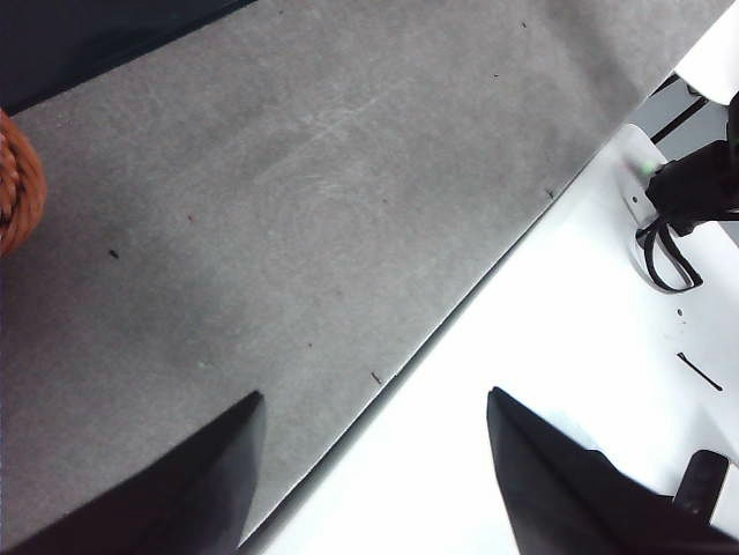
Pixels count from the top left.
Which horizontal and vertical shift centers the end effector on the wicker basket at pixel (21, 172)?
Left: 138 millimeters / up: 38 millimeters.
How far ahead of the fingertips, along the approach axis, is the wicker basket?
99 millimeters.
